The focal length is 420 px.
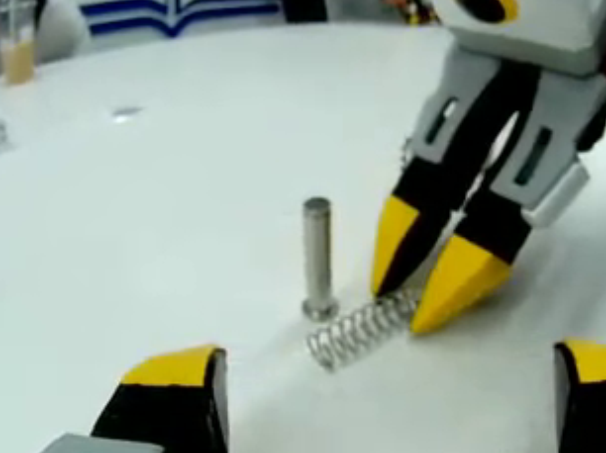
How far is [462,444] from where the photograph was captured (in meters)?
0.13

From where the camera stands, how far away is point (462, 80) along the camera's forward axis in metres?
0.18

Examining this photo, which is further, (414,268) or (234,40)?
(234,40)

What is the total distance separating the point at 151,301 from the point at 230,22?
2526 millimetres

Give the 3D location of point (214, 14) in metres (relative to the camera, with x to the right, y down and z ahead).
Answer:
(-0.575, -1.231, 2.260)

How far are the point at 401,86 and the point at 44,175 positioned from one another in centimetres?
47.0

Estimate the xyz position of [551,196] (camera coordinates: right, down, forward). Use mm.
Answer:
(94, -9, 139)

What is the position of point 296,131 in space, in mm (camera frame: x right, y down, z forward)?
(-8, -91, 400)

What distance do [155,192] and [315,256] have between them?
0.17 meters

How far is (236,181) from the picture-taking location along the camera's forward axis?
1.021 ft

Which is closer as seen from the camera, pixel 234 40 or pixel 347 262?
pixel 347 262

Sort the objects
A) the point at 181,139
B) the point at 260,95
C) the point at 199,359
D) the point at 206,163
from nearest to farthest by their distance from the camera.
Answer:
the point at 199,359 → the point at 206,163 → the point at 181,139 → the point at 260,95

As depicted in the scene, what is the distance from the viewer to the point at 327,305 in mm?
192

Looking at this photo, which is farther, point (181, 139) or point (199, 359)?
point (181, 139)

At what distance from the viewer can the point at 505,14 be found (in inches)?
4.89

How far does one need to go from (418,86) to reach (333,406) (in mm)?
516

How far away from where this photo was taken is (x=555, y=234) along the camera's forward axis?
23.7 centimetres

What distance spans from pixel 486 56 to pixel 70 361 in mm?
241

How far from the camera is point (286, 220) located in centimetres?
26.6

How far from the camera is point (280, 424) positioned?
147mm

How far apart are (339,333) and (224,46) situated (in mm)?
834

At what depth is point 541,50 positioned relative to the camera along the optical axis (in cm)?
13.3

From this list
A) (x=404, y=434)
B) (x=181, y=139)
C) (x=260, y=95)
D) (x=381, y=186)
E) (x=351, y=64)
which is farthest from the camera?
(x=351, y=64)
